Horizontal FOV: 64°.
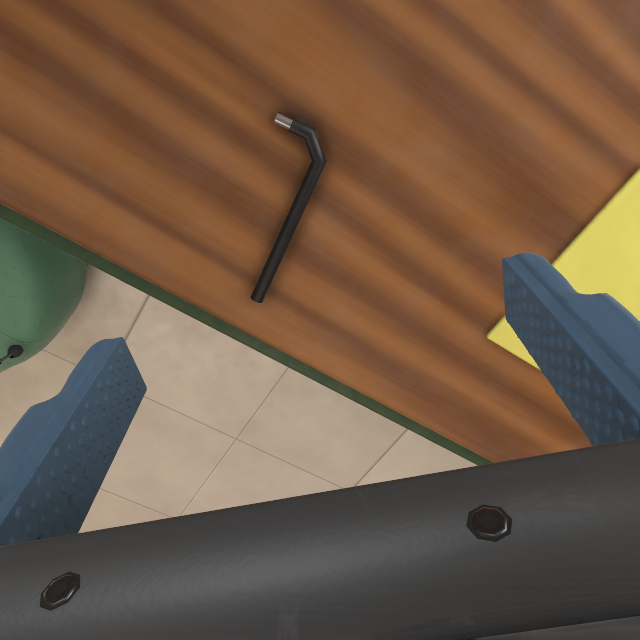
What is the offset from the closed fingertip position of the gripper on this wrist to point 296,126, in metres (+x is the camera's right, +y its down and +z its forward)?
(-0.015, -0.144, 0.225)

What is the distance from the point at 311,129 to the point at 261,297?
144 millimetres

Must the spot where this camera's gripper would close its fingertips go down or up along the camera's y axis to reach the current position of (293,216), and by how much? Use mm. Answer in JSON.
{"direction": "up", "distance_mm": 84}

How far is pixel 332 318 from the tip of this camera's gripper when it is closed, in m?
0.316

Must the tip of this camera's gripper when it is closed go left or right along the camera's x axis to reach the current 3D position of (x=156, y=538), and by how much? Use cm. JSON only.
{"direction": "left", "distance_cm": 1.9}

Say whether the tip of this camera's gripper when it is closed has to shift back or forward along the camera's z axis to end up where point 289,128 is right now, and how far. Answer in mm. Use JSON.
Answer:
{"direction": "forward", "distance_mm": 226}

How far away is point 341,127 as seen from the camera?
0.389 m

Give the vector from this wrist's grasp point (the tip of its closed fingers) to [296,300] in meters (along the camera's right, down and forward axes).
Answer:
(-0.019, -0.019, 0.306)

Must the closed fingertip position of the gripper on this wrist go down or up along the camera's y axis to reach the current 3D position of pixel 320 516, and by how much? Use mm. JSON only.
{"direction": "down", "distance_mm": 22}

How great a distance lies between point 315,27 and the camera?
0.358 metres

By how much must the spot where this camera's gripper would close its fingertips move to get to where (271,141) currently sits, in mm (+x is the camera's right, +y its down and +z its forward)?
(-35, -138, 241)

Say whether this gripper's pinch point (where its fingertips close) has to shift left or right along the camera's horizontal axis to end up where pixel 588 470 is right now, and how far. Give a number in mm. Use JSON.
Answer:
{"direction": "right", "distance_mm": 33}

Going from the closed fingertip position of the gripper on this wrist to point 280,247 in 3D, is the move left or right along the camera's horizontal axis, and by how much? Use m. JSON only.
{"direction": "left", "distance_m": 0.030}

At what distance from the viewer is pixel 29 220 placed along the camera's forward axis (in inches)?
18.25

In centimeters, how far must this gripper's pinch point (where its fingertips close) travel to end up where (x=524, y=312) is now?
5.8

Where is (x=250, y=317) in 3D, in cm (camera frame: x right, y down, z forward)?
(-6.3, -0.2, 46.7)

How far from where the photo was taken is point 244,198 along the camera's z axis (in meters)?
0.415

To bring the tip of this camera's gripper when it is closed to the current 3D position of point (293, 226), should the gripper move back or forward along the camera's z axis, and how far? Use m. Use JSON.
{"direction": "forward", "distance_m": 0.262}
